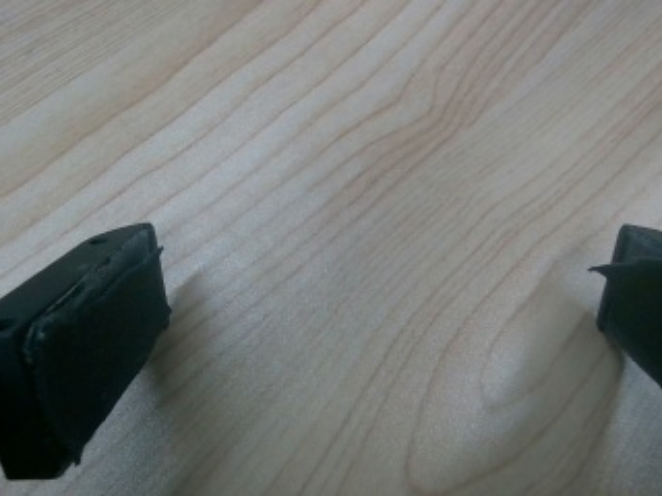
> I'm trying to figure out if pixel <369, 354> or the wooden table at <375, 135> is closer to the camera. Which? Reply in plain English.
Pixel <369, 354> is closer.
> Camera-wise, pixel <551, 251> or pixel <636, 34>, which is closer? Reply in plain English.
The closer one is pixel <551, 251>.
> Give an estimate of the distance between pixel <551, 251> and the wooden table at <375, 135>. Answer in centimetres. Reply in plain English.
I'd say 5 cm.
